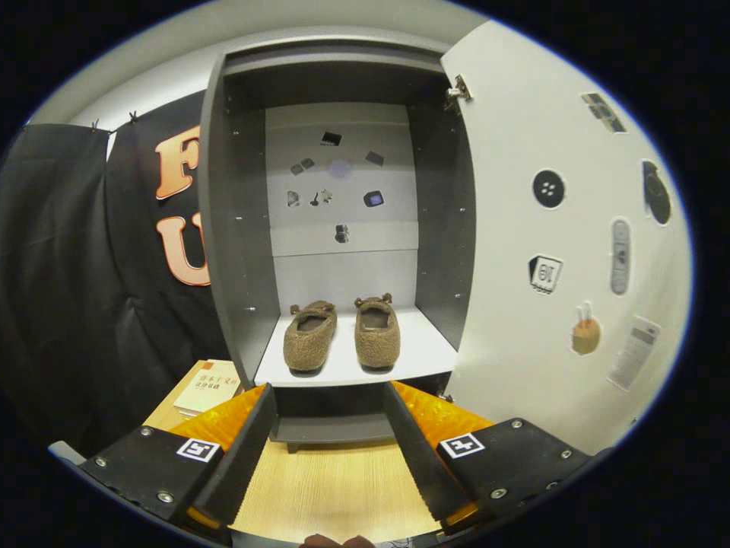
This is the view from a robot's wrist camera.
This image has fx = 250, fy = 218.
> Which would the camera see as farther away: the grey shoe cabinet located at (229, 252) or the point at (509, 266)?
The grey shoe cabinet located at (229, 252)
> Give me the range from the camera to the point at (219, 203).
0.265 meters
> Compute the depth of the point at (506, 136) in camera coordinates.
0.210 meters
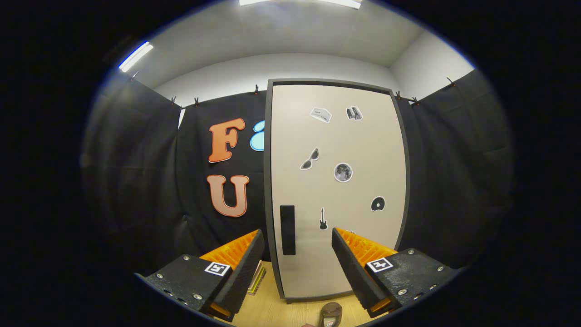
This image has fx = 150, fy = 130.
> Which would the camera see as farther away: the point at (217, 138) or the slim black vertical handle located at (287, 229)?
The point at (217, 138)
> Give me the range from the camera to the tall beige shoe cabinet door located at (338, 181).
0.310 meters
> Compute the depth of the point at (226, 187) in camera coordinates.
0.827 meters
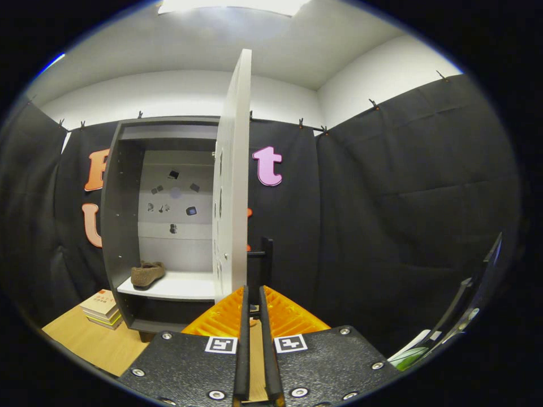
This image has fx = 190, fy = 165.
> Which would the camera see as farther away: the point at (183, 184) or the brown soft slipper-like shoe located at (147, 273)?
The point at (183, 184)
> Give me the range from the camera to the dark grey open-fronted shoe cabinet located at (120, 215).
0.479 meters
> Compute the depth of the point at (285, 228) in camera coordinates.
1.110 meters
